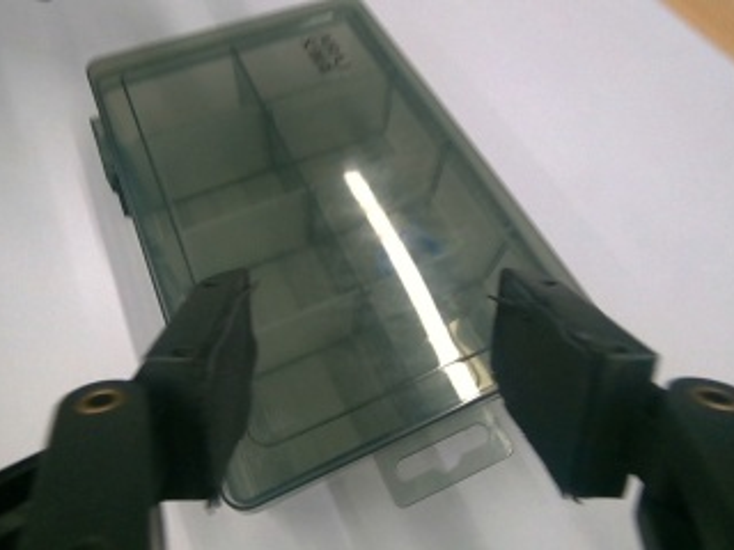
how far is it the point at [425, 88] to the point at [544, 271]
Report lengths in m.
0.097

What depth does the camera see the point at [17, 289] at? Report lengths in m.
0.206

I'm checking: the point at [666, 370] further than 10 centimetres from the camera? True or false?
True

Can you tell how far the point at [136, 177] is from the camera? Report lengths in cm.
18.3

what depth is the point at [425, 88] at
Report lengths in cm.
22.1

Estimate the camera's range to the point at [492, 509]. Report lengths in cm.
18.3

